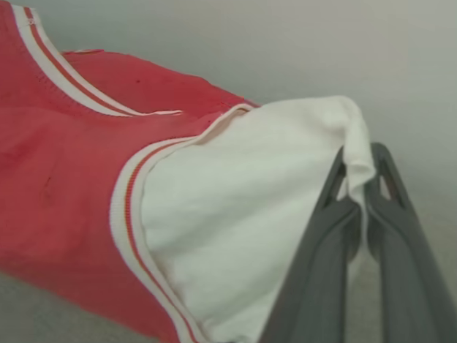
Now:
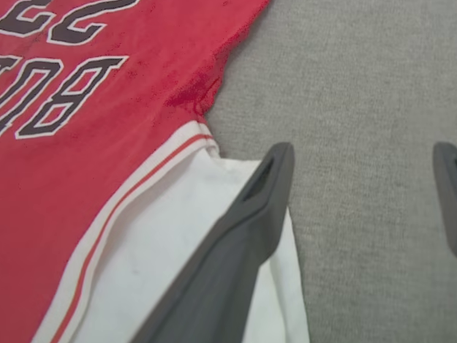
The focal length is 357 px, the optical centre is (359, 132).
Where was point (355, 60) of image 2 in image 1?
out of view
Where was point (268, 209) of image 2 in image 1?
on the gripper
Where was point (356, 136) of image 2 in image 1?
out of view
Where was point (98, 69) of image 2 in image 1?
out of view
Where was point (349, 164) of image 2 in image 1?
out of view
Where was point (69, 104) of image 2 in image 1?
out of view
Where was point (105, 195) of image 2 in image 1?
out of view
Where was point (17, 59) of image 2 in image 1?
out of view
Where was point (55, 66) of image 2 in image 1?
out of view
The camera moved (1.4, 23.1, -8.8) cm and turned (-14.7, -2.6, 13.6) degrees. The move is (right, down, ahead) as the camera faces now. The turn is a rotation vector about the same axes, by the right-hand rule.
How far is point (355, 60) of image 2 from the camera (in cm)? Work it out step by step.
Match in image 1: out of view, so can't triangulate
Depth by eye ≈ 24.2 cm
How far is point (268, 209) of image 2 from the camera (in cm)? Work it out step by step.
Match in image 1: it moves with the camera, so can't triangulate
Depth by eye ≈ 8.4 cm
